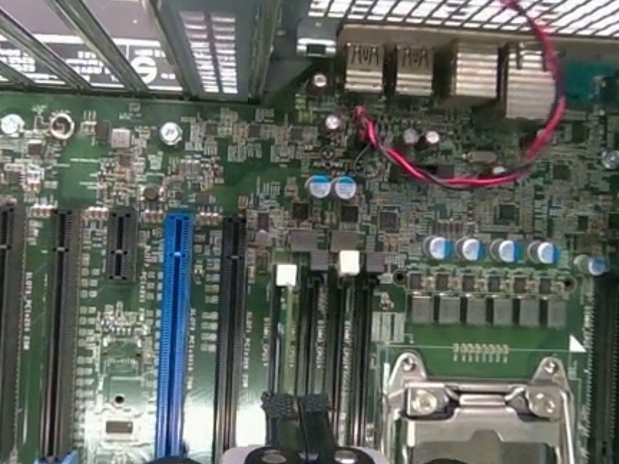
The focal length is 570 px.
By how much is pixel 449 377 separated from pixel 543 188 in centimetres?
8.2

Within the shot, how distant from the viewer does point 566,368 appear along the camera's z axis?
23.0 centimetres

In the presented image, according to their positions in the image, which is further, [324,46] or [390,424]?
[390,424]

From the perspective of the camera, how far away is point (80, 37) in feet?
0.456

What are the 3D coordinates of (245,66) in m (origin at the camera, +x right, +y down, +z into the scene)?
(-0.018, -0.048, 0.159)

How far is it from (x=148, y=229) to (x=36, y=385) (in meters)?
0.070

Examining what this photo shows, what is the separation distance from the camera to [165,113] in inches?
8.18

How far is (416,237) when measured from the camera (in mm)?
221

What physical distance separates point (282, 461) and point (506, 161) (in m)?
0.162

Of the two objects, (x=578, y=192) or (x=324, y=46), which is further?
(x=578, y=192)

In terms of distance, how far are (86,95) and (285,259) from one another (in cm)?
9.7

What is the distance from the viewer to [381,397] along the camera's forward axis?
8.63 inches

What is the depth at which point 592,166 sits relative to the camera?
0.751 ft

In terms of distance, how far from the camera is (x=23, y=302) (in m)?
0.203

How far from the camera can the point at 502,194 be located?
0.736ft

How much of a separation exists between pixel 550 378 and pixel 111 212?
0.588 ft

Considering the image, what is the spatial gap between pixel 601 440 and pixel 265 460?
179mm

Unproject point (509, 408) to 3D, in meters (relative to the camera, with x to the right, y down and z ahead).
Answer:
(0.075, 0.066, 0.220)

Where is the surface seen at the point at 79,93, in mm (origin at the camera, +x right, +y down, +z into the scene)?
(-86, -52, 202)

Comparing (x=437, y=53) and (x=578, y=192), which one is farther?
(x=578, y=192)

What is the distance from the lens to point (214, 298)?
21.2 cm
